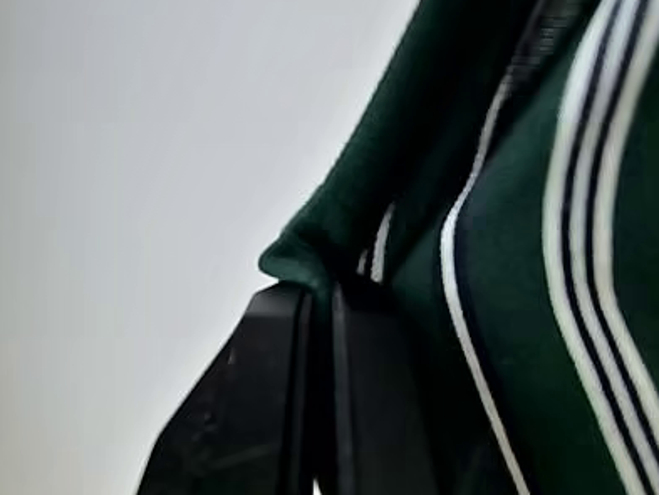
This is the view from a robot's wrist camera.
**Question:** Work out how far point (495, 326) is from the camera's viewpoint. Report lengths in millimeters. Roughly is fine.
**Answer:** 90 millimeters

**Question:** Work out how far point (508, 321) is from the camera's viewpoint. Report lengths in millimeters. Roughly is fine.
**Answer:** 90 millimeters

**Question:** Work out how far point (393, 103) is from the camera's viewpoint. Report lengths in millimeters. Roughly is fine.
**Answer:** 88 millimeters

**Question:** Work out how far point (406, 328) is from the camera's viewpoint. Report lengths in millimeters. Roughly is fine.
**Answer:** 74 millimeters

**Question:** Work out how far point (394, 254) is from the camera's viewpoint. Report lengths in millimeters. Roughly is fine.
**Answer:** 94 millimeters

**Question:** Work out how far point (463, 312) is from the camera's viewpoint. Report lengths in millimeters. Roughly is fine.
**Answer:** 91 millimeters

